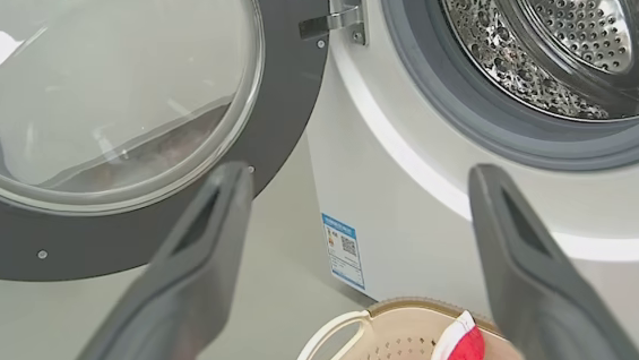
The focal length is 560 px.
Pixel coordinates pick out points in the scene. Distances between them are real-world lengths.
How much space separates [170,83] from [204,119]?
0.044 meters

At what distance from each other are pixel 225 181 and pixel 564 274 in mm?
57

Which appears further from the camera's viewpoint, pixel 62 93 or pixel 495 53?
pixel 495 53

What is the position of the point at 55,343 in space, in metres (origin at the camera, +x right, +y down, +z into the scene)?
(-0.365, 0.226, 0.800)

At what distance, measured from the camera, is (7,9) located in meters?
0.382

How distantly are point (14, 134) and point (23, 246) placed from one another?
0.374 ft

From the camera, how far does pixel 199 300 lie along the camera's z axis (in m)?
0.083

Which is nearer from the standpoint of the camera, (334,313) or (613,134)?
(613,134)

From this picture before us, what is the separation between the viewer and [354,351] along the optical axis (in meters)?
0.568

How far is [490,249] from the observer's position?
0.091 metres

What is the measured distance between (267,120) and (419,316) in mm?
254

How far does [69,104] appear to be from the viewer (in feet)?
1.380

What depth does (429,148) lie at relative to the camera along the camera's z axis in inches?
22.65

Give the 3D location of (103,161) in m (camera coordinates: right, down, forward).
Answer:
(-0.170, -0.015, 0.443)

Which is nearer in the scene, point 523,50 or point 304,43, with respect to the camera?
point 304,43

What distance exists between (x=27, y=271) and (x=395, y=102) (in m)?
0.377

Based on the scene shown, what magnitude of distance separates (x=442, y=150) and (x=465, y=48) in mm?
114

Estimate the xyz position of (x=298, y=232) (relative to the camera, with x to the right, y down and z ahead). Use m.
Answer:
(-0.034, 0.086, 0.937)

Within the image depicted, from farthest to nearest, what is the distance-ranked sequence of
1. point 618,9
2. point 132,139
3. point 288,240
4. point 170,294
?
point 288,240
point 618,9
point 132,139
point 170,294

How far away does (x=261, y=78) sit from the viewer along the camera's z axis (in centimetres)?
51.2

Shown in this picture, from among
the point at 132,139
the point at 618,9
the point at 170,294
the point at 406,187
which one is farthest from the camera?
the point at 618,9

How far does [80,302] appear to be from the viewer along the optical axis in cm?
86.7

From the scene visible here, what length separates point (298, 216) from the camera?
0.975 meters
